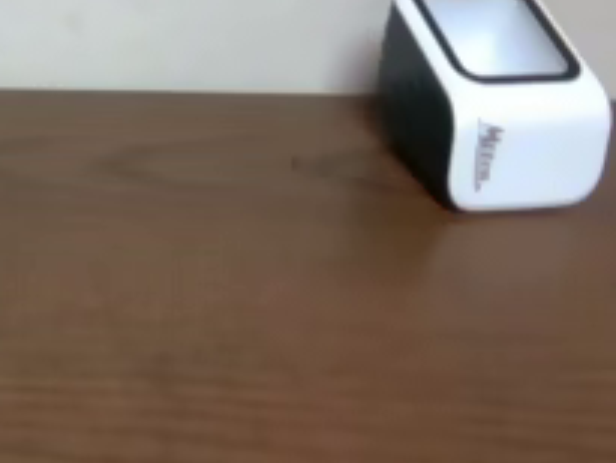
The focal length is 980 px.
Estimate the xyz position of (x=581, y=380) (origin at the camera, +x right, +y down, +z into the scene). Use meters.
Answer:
(0.104, 0.059, 0.420)

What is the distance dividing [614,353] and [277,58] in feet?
0.88

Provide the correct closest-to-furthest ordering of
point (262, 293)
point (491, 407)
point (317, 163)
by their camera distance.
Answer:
point (491, 407)
point (262, 293)
point (317, 163)

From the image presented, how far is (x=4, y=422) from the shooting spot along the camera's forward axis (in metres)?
0.33

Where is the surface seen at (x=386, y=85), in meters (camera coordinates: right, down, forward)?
(0.041, -0.082, 0.578)

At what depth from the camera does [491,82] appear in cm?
50.5

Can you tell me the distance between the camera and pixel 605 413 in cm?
40.4

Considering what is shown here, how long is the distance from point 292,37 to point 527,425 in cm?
30.0

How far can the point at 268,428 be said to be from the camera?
1.173 ft

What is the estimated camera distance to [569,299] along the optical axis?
472 mm

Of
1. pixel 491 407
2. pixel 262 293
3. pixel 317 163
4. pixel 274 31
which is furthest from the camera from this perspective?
pixel 274 31

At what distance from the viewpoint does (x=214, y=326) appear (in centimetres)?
40.6

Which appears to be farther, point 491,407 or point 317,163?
point 317,163

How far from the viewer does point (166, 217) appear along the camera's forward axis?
47.5 centimetres

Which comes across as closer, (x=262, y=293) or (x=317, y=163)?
(x=262, y=293)

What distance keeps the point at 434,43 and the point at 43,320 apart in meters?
0.25

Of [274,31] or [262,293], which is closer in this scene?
[262,293]

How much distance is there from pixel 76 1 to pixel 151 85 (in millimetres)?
71

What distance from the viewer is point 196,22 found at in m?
0.58

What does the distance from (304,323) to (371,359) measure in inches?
1.24

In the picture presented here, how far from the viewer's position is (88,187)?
1.593 feet

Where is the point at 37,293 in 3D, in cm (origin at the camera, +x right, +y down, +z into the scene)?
(-11.4, 2.6, 40.1)

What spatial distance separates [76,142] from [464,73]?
7.97 inches
